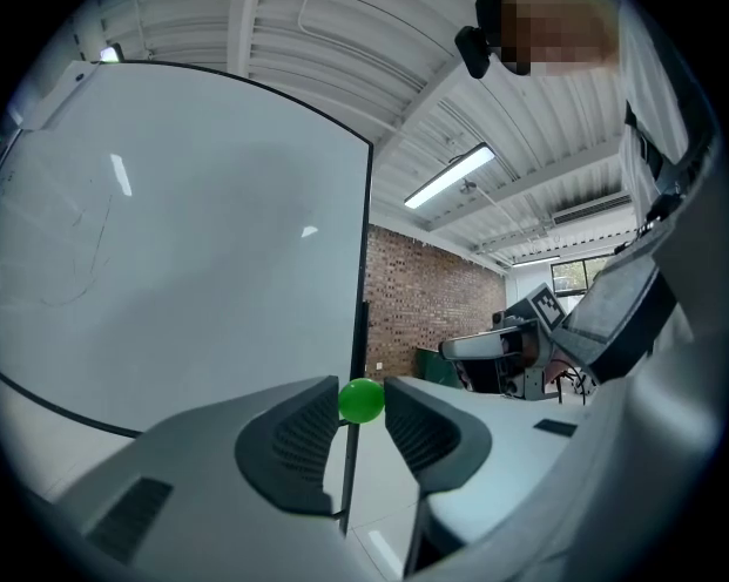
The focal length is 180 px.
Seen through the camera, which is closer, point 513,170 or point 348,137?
point 348,137

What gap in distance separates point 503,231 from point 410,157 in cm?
332.8

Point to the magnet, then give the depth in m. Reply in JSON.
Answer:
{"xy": [362, 401], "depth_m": 0.102}

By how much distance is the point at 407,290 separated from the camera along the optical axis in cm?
345.2

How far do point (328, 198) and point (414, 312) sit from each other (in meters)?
3.266

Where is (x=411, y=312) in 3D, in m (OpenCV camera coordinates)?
(0.928, 0.432, 3.437)

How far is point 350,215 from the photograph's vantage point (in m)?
0.534

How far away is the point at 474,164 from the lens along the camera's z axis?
5.062 feet

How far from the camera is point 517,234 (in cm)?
364.5

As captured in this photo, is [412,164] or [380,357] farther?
[380,357]

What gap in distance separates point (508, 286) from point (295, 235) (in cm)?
695.7

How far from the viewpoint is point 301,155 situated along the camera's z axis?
0.437 meters

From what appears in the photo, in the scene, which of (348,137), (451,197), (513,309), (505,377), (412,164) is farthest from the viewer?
(451,197)

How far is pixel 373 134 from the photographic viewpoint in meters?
1.873

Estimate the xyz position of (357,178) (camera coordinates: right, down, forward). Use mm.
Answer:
(-25, -398, 565)

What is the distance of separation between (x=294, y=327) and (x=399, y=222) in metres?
3.628

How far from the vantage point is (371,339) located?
2960mm

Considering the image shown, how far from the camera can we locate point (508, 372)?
0.601 feet
